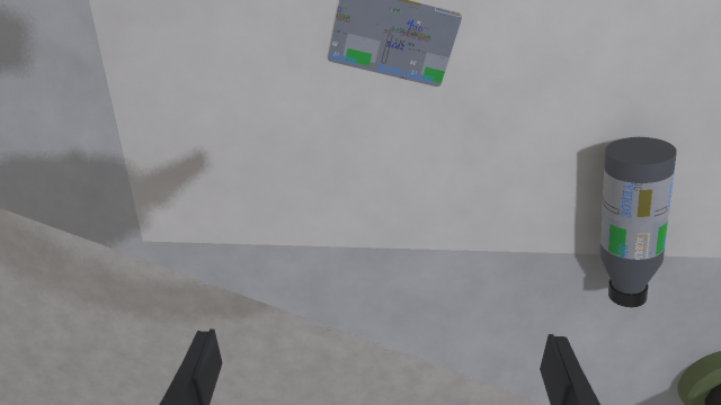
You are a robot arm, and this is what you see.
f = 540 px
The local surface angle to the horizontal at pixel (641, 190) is 16 deg.
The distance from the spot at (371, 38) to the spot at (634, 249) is 25.6 centimeters.
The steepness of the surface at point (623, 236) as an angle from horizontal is 40 deg.
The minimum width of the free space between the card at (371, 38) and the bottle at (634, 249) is 13.4 centimeters.
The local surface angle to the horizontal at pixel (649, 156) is 90 deg.
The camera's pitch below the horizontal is 60 deg.
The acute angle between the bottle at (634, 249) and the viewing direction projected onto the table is 13 deg.
